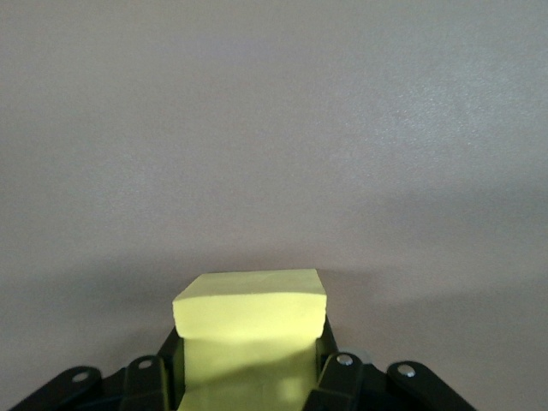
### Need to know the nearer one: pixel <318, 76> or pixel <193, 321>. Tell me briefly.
pixel <193, 321>

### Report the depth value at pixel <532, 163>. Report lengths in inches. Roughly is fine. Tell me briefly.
Roughly 7 inches from the viewpoint.

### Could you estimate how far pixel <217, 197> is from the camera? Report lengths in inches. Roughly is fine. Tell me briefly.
About 7 inches.

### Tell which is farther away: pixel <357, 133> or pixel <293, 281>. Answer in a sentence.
Pixel <357, 133> is further away.

